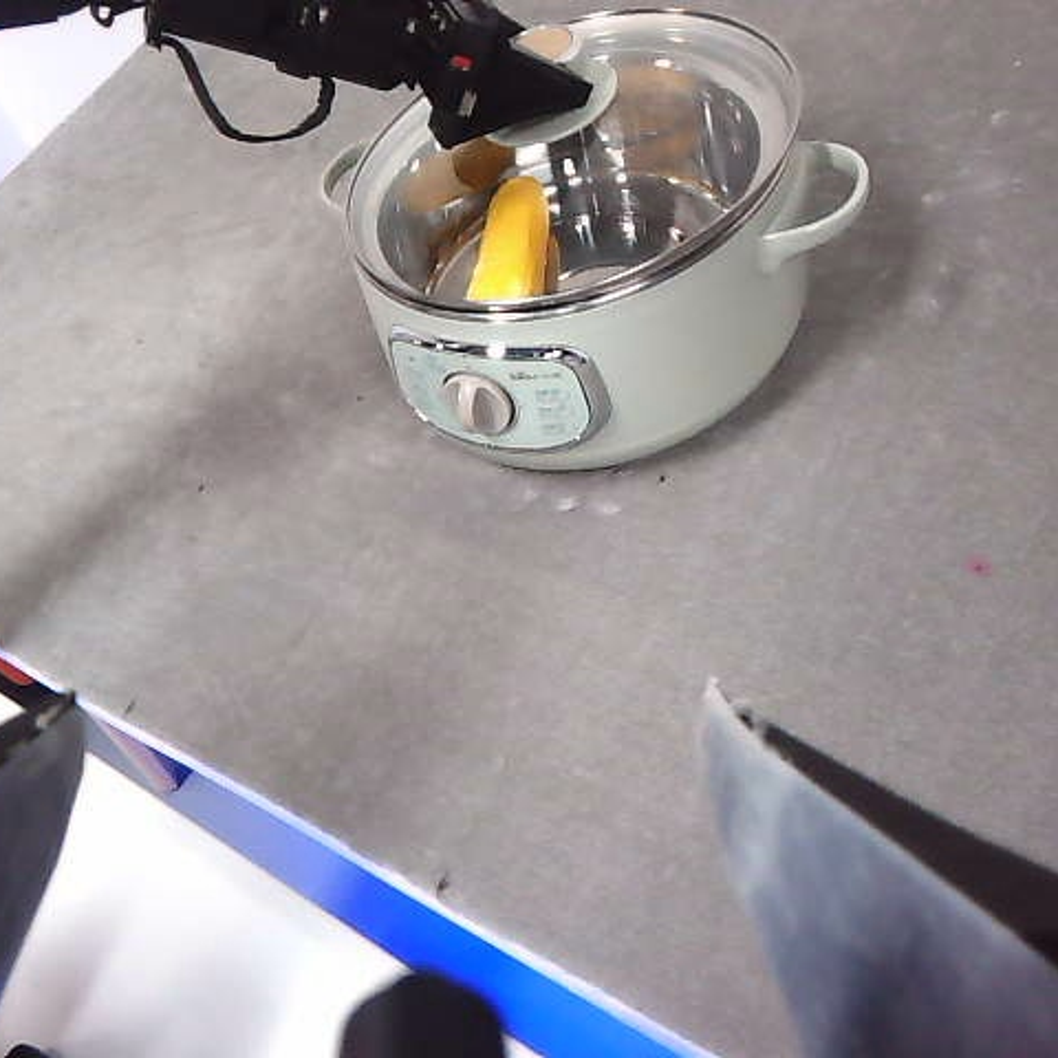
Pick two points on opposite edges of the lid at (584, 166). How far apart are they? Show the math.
Real size ≈ 23.0 cm
Opposite edges: (371, 275), (790, 62)
Size in the image = √((790 - 371)² + (275 - 62)²) = 470 px
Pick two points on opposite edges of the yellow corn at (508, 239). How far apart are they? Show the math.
Real size ≈ 3.7 cm
Opposite edges: (483, 236), (547, 244)
Size in the image = √((547 - 483)² + (244 - 236)²) = 64 px
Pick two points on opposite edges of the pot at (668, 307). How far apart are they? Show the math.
Real size ≈ 22.7 cm
Opposite edges: (386, 355), (801, 141)
Size in the image = √((801 - 386)² + (355 - 141)²) = 467 px
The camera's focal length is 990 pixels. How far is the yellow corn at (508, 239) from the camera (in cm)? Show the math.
Distance = focal length · real size / size in the image = 990 · 3.7 / 64 = 57.2 cm
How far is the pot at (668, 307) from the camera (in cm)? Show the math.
Distance = focal length · real size / size in the image = 990 · 22.7 / 467 = 48.1 cm
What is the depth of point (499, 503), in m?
0.57
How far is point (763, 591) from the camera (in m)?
0.49
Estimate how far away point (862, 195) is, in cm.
45.6
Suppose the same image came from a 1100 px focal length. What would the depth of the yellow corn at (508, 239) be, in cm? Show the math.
Distance = focal length · real size / size in the image = 1100 · 3.7 / 64 = 63.6 cm
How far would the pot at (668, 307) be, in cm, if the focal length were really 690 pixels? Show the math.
Distance = focal length · real size / size in the image = 690 · 22.7 / 467 = 33.5 cm
